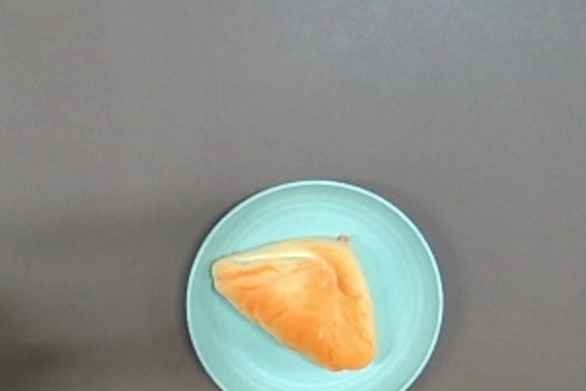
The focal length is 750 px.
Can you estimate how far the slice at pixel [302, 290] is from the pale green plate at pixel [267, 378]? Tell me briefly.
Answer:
Approximately 90 millimeters.
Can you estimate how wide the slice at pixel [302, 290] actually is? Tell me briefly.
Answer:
It's about 98 millimeters across.
